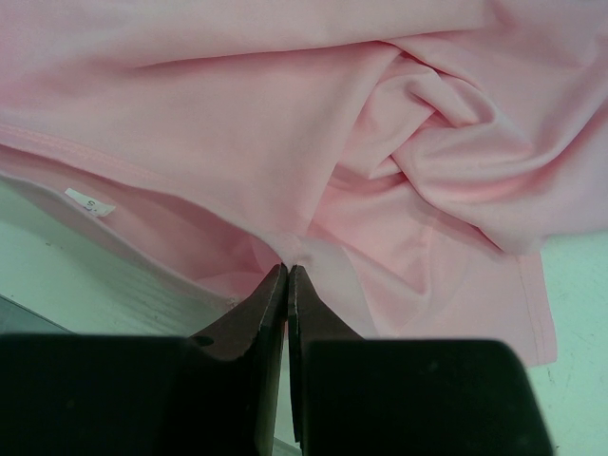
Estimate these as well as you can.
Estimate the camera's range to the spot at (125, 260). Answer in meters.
Looks like 0.214 meters.
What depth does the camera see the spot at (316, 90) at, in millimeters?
It's 246 millimeters away.
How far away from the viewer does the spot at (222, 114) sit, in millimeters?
Approximately 237 millimeters.
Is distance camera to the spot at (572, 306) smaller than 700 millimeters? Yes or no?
yes
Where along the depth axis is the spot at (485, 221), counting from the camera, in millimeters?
Roughly 258 millimeters from the viewpoint.
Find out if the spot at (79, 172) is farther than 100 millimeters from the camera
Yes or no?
yes
